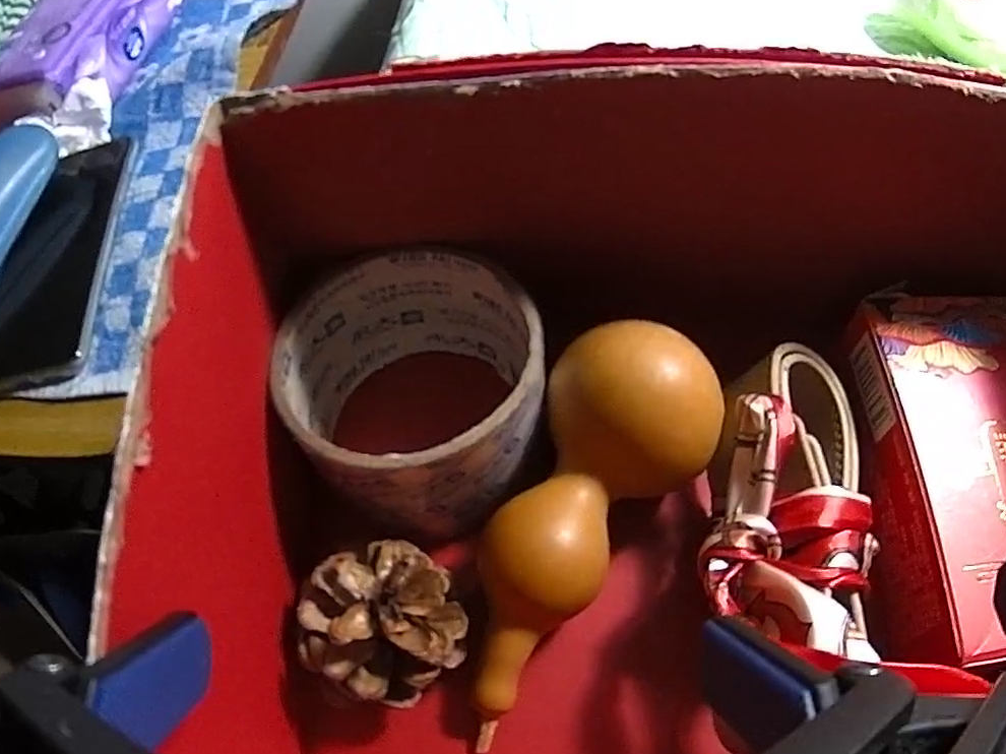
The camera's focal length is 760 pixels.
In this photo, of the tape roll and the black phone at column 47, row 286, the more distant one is the black phone.
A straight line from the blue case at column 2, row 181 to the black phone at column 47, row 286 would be 7.1 cm long.
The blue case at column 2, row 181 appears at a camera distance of 34.7 cm.
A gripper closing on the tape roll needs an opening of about 8.3 cm.
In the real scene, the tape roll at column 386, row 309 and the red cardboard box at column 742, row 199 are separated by 12.6 cm, point to point.
